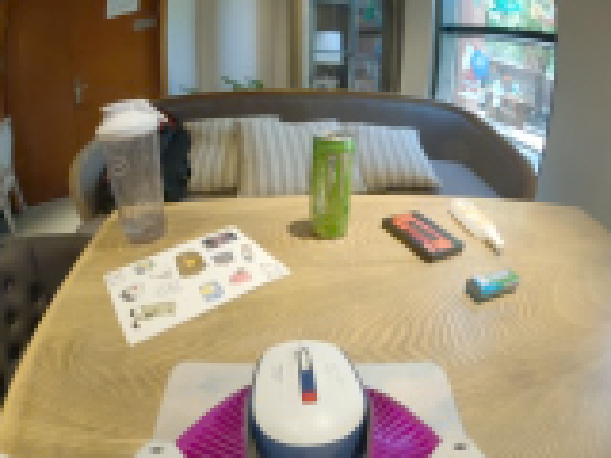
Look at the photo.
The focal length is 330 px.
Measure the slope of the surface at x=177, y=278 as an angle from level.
1°

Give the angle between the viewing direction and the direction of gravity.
60°

